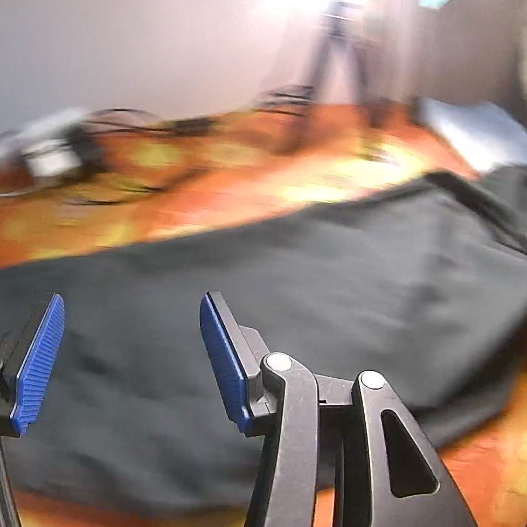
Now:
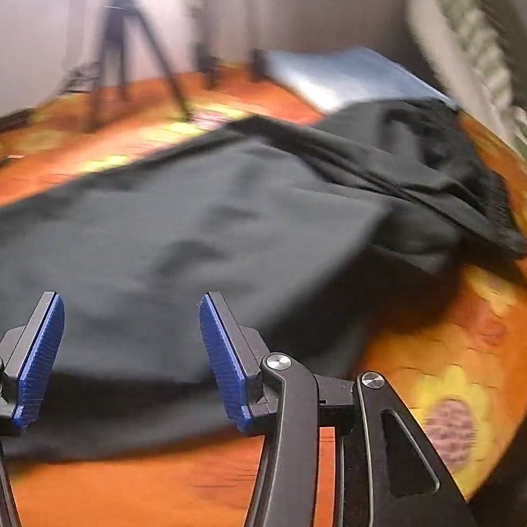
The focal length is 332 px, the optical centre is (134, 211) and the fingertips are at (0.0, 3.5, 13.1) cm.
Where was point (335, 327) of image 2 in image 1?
[501, 368]
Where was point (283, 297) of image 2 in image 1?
[485, 340]
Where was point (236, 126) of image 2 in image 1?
[431, 177]
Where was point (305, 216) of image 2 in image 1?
[494, 271]
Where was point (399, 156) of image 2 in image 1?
out of view
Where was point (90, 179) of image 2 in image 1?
[322, 210]
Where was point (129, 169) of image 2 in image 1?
[356, 205]
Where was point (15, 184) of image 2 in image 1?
[221, 198]
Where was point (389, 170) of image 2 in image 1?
out of view
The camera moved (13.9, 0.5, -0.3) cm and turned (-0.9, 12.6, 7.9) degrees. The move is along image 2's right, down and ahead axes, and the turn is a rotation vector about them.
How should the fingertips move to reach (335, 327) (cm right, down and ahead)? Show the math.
In image 1: (501, 368)
Lens distortion: too large to triangulate
Depth: about 16.6 cm
Right of the camera: about 12.2 cm
Down from the camera: about 7.1 cm
Offset = (right, down, depth) - fingertips = (12.2, 7.1, 16.6) - (0.0, 3.5, 13.1) = (12.2, 3.6, 3.5) cm
Between the fingers? no
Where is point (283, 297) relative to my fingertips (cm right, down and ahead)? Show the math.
In image 1: (485, 340)
Lens distortion: too large to triangulate
Depth: about 17.0 cm
Right of the camera: about 8.4 cm
Down from the camera: about 4.9 cm
Offset = (right, down, depth) - fingertips = (8.4, 4.9, 17.0) - (0.0, 3.5, 13.1) = (8.4, 1.4, 3.9) cm
Between the fingers? no
